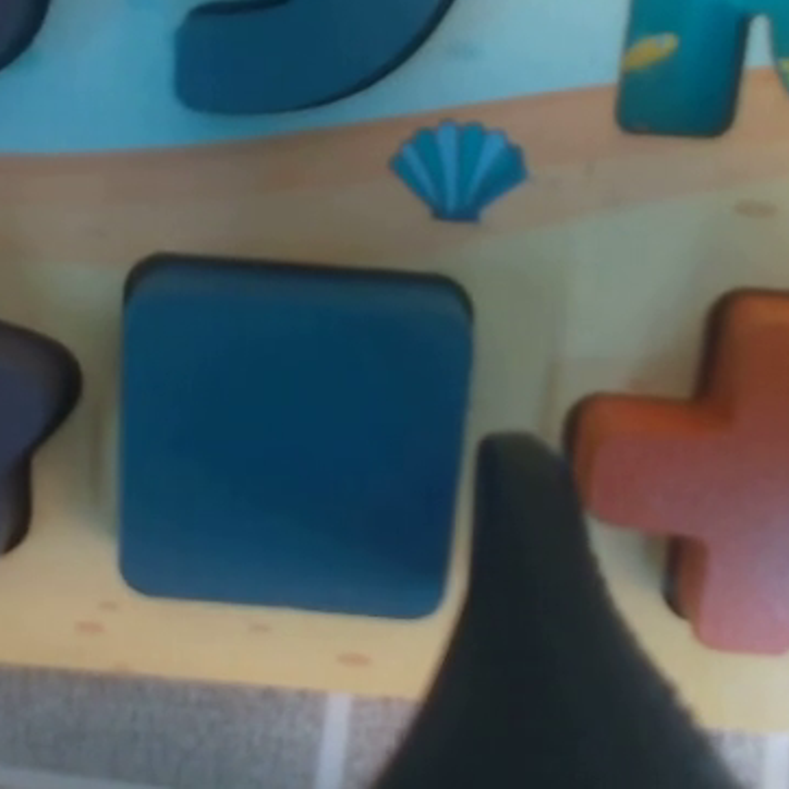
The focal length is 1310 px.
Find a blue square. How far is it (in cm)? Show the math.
Position in the image: (295, 395)
Opposite edges: (123, 424), (459, 450)
Size in pixels = √((459 - 123)² + (450 - 424)²) = 337 px
Real size ≈ 3.3 cm
Depth = focal length × real size / size in pixels = 1310 × 3.3 / 337 = 12.8 cm
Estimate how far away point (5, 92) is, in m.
0.127
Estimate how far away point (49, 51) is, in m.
0.125
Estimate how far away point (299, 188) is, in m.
0.127
